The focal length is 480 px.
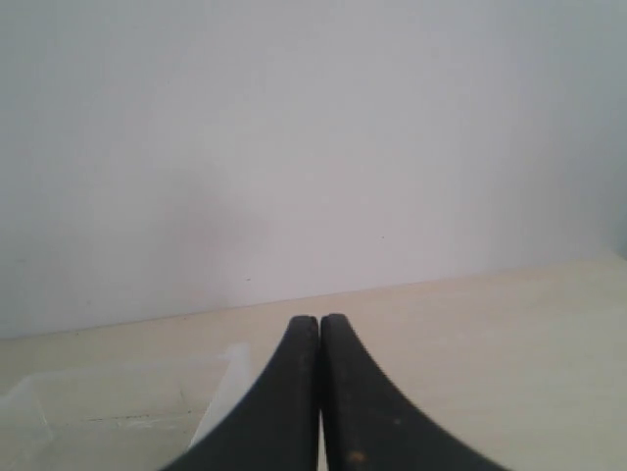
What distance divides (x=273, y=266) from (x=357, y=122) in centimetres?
24.2

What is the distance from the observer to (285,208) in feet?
2.227

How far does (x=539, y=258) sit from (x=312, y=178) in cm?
35.1

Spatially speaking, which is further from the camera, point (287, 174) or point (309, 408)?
point (287, 174)

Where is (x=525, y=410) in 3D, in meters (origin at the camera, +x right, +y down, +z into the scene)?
(0.194, 0.176, 0.442)

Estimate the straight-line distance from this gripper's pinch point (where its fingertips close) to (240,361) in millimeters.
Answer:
372

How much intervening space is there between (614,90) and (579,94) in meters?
0.044

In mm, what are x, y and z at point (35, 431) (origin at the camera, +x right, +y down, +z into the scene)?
(-287, 223, 507)

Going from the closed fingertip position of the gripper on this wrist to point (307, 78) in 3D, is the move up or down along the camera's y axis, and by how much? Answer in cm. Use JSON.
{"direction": "up", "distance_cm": 20.9}

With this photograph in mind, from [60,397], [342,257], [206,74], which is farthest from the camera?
[342,257]

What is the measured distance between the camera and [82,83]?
620 mm

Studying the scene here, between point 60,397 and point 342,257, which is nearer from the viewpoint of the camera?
point 60,397

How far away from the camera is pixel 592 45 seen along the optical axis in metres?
0.598

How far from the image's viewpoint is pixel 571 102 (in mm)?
623

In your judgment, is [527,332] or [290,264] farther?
[290,264]

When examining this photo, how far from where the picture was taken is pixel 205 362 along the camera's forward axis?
1.576 ft

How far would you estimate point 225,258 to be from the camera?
2.326 feet

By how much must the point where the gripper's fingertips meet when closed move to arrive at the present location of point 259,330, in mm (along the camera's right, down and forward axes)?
(-74, 121, 538)

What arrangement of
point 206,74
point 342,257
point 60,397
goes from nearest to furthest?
point 60,397
point 206,74
point 342,257

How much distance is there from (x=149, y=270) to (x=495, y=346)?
48.3 centimetres

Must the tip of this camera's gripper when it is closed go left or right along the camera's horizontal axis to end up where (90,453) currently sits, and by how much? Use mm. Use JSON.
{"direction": "left", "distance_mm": 214}

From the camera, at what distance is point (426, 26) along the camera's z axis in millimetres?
592

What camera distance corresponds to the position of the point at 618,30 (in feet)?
1.938

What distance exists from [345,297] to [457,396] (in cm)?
26.1

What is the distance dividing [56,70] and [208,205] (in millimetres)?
252

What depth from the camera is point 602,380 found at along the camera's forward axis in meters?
0.463

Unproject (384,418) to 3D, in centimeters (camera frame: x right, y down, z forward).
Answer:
(1.1, 3.0, 7.3)
